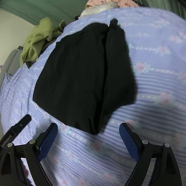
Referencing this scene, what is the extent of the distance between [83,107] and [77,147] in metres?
0.08

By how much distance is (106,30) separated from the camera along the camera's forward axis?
7.17 inches

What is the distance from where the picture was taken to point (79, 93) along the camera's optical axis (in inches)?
6.28

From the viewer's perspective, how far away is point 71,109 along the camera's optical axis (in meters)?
0.16

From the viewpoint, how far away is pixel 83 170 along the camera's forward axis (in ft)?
0.37

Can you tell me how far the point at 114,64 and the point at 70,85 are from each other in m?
0.10

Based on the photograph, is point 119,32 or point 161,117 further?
point 119,32

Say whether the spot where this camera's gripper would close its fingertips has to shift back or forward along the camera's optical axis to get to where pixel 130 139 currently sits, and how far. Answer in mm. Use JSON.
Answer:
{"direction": "back", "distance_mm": 53}

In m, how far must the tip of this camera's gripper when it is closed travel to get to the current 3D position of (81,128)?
0.02

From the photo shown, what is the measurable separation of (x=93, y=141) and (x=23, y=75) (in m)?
1.00

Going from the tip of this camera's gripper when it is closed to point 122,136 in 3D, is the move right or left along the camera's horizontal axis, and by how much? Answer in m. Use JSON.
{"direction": "right", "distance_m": 0.042}

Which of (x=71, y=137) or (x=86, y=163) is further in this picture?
(x=71, y=137)

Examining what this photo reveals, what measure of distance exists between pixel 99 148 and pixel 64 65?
8.50 inches

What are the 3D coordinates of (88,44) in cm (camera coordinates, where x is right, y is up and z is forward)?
(-0.8, 11.6, 19.0)

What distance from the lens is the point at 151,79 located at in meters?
0.11

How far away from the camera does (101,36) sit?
17.8 centimetres

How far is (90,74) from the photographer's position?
6.31 inches

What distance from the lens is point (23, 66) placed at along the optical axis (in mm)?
882

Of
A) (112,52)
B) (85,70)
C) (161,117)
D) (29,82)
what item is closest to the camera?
(161,117)

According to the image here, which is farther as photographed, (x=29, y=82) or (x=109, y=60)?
(x=29, y=82)

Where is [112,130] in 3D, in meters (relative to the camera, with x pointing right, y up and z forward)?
(0.029, -0.055, 0.120)

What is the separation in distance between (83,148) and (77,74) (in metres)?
0.14

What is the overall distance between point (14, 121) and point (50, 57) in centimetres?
49.3

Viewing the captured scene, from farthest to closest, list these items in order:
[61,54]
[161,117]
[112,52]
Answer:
1. [61,54]
2. [112,52]
3. [161,117]

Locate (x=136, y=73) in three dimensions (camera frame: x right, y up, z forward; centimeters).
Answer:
(7.1, 3.3, 13.0)

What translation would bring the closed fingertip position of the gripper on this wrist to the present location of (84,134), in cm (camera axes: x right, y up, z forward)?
(-0.8, -2.8, 1.4)

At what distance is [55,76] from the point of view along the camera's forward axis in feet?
0.76
